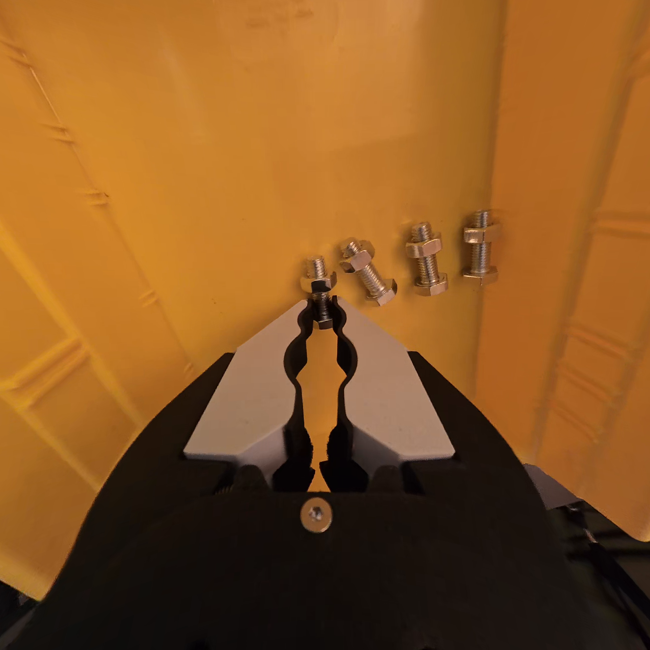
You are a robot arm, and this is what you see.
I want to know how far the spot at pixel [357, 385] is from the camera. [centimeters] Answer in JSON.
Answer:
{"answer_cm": 8.2}
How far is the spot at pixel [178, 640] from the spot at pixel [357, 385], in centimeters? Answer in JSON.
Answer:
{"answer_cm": 6.0}
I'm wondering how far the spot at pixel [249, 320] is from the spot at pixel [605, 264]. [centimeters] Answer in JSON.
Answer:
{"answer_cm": 16.0}
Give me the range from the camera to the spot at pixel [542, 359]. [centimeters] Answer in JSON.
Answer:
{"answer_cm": 14.1}
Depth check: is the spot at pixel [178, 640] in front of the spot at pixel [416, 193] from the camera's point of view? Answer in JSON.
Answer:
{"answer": true}
